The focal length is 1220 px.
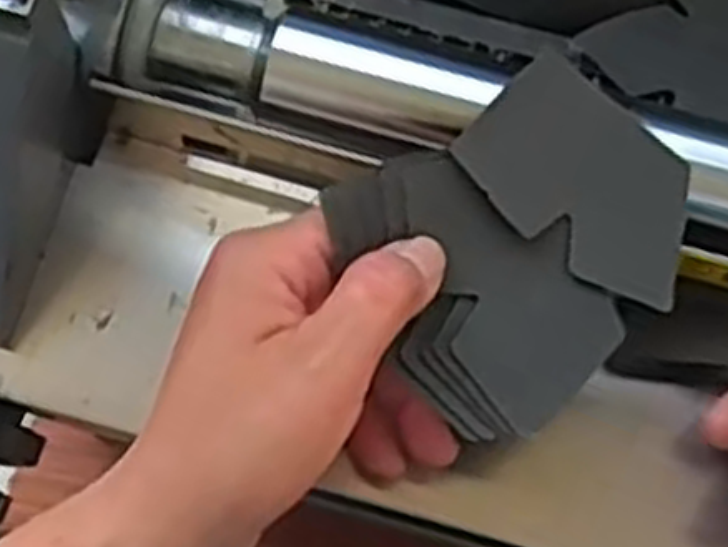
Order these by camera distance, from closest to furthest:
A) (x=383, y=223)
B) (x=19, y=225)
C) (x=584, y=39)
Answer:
(x=383, y=223)
(x=19, y=225)
(x=584, y=39)

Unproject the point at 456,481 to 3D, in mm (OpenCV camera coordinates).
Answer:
(32, 72, 425)

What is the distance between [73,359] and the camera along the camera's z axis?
1.342 feet

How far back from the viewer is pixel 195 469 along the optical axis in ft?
1.03

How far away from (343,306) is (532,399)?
0.07 metres

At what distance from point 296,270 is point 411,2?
0.21 meters

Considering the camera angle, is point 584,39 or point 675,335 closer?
point 675,335

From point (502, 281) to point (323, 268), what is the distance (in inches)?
2.21

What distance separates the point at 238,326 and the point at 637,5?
26.2 centimetres

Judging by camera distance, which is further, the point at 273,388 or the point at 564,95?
the point at 564,95

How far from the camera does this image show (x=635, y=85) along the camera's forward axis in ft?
1.60

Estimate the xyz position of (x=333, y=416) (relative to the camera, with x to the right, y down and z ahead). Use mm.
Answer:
(-8, 38, 322)

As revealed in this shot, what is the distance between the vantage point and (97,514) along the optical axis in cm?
32.2

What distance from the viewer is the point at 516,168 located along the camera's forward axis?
35.7cm

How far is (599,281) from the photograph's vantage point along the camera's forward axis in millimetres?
374

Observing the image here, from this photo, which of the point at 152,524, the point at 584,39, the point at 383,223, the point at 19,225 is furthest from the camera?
the point at 584,39

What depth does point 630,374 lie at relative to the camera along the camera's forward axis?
0.42 m

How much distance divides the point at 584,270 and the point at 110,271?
162mm

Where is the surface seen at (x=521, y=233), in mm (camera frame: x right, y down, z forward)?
(47, -12, 361)

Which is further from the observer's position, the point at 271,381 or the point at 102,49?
the point at 102,49

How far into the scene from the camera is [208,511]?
0.32 meters

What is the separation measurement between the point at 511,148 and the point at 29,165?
0.503ft

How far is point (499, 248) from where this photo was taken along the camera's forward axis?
0.36 metres
